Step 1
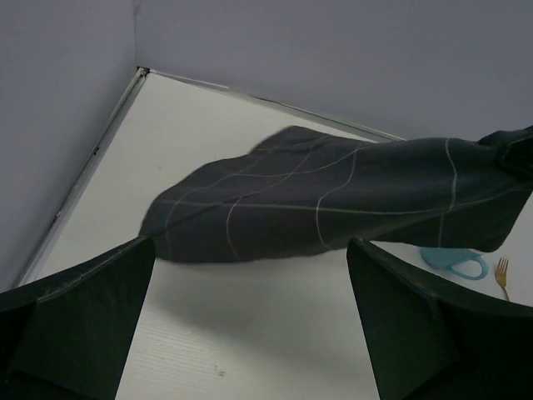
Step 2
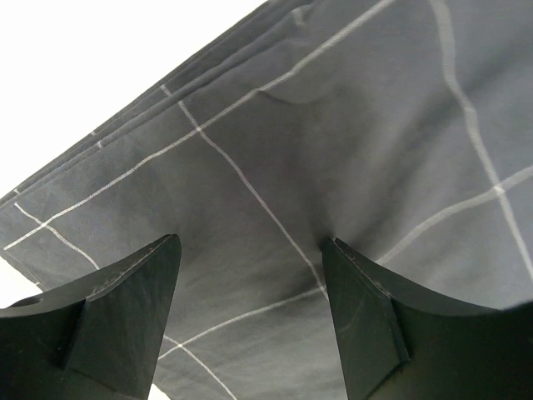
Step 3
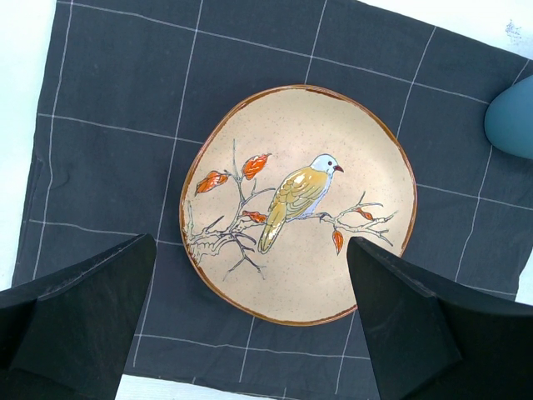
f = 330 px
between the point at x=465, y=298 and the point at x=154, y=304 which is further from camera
The point at x=154, y=304 sits farther back.
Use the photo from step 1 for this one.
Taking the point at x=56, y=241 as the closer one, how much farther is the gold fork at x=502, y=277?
Around 17.1 cm deeper.
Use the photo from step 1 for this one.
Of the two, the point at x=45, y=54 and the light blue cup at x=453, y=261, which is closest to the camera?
It looks like the point at x=45, y=54 is nearer.
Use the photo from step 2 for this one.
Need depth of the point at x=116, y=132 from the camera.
Maybe 12.8 cm.
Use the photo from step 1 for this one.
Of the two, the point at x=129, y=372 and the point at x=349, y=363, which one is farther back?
It would be the point at x=349, y=363.
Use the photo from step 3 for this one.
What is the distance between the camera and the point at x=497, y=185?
I'd estimate 31.2 cm.
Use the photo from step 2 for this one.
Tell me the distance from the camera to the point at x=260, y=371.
The point at x=260, y=371 sits about 18.6 cm away.
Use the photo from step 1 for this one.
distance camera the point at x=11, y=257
It's 45.3 cm away.
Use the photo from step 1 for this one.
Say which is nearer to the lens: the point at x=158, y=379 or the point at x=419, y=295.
The point at x=419, y=295 sits closer.
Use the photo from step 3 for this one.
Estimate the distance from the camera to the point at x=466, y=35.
Around 29.4 cm.
